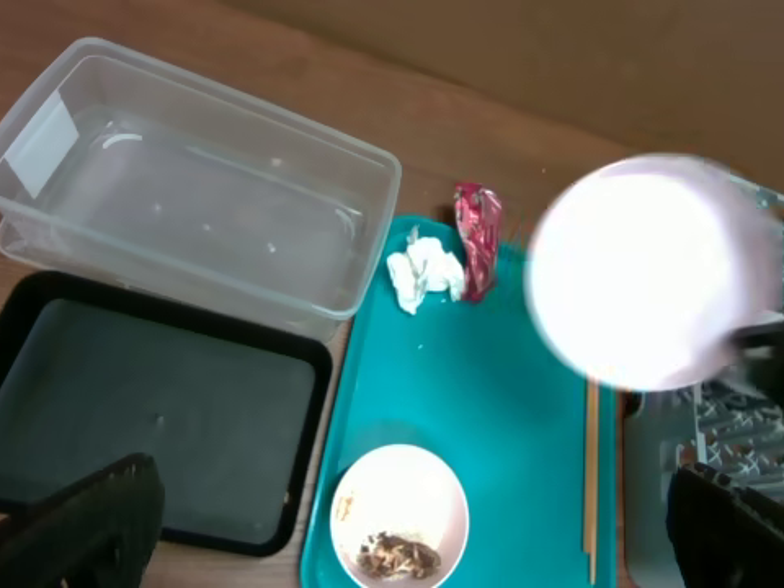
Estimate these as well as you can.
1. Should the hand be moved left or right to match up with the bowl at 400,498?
Left.
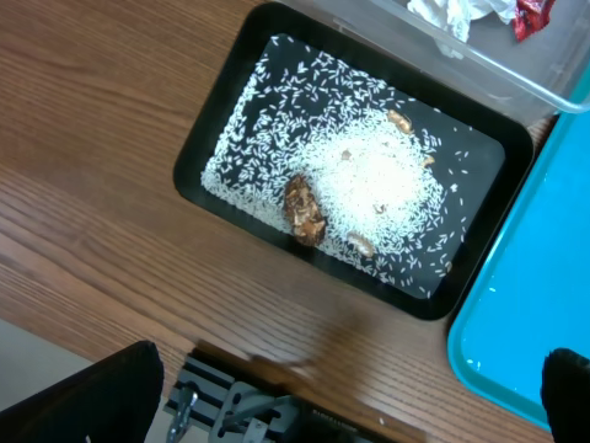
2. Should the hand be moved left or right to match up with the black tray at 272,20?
Left.
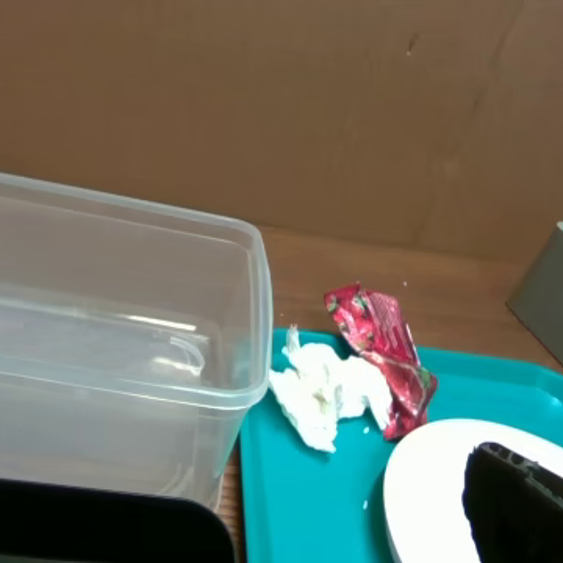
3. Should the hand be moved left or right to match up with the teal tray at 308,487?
Right.
